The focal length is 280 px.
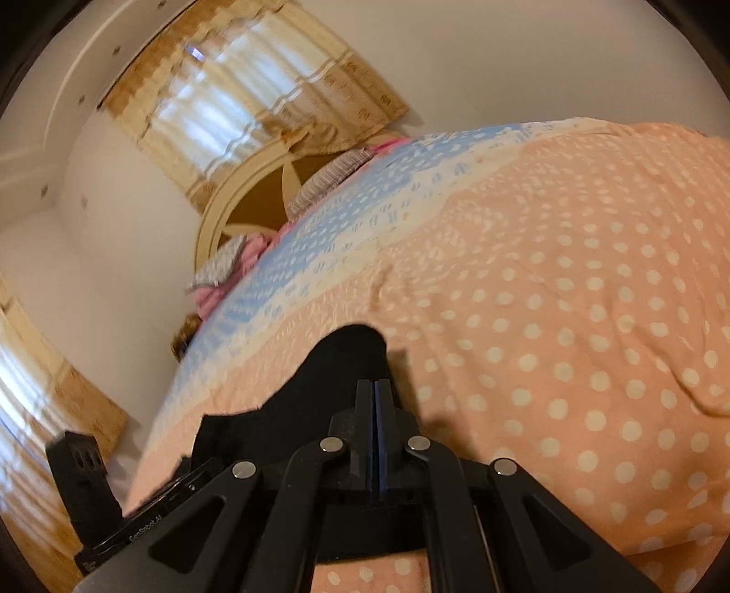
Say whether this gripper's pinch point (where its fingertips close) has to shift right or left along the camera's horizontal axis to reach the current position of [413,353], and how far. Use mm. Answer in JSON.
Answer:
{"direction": "right", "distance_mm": 30}

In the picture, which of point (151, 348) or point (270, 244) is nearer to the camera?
point (270, 244)

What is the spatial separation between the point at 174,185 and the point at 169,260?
591 mm

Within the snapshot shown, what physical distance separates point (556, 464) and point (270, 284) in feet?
2.60

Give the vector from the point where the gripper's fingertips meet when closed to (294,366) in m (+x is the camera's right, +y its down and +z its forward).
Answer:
(-0.080, 0.021, 0.169)

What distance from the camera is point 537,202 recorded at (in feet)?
0.67

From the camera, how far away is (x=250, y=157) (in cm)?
152.6

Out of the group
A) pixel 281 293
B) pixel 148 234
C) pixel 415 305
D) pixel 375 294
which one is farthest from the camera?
pixel 148 234

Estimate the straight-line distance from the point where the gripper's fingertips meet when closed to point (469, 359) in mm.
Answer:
61

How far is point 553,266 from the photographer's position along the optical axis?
0.478 feet

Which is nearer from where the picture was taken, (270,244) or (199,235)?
(270,244)

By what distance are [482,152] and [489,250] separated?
1.060 feet

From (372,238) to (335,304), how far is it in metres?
0.16

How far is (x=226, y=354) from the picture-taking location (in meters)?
0.61

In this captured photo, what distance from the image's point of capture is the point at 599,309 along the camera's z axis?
0.11m

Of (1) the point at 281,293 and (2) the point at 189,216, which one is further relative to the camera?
(2) the point at 189,216

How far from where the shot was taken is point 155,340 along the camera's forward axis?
189.4 centimetres

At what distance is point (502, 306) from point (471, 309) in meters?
0.02

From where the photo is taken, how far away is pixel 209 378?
57.7 centimetres

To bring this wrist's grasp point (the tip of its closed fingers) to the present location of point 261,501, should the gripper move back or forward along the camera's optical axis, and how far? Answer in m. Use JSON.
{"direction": "back", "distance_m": 0.071}

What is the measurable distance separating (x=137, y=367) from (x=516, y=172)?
7.915 ft

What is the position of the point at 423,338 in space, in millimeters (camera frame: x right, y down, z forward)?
(39, 16, 185)

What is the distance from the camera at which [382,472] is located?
68mm

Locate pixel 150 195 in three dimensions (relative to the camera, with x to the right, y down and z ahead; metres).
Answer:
(-1.636, -0.905, 1.520)

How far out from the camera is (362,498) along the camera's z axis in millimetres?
62

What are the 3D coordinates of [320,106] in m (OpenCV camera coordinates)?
(-0.287, -1.327, 1.418)

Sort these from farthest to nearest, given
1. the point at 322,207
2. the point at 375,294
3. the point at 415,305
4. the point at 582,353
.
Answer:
the point at 322,207, the point at 375,294, the point at 415,305, the point at 582,353
